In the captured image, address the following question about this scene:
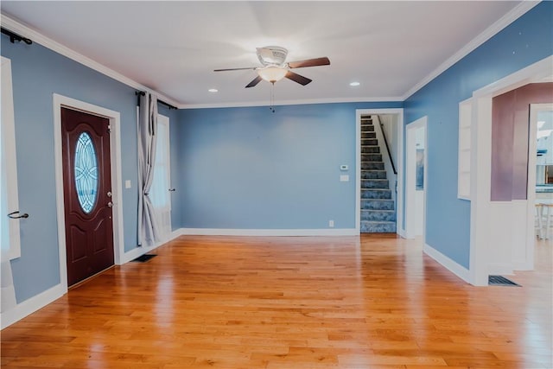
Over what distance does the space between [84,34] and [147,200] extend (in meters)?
2.56

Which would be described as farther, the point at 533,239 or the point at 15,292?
the point at 533,239

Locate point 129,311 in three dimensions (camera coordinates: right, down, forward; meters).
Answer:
(-1.46, 1.26, 2.88)

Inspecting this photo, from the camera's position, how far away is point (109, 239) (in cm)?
416

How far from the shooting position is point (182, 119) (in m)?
6.22

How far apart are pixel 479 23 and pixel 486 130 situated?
112cm

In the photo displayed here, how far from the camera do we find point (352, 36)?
2.99m

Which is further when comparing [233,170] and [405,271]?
[233,170]

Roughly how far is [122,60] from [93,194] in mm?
1774

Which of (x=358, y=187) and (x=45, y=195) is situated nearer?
(x=45, y=195)

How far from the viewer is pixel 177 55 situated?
3463 mm

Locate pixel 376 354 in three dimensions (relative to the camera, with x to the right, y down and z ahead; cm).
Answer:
(75, 128, 218)

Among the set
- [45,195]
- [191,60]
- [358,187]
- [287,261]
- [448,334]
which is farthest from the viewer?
[358,187]

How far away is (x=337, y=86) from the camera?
4.91 m

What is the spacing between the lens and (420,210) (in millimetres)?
6102

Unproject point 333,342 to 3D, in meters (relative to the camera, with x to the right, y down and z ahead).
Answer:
(0.46, 1.27, 2.33)

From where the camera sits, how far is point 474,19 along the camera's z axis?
2688 millimetres

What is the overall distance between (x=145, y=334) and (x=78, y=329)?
0.64 metres

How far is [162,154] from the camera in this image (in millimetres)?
5656

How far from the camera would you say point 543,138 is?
778cm

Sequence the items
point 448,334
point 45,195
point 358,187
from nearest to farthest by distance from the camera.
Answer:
point 448,334 → point 45,195 → point 358,187

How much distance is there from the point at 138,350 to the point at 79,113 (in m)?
2.88

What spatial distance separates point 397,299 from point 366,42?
2.77m
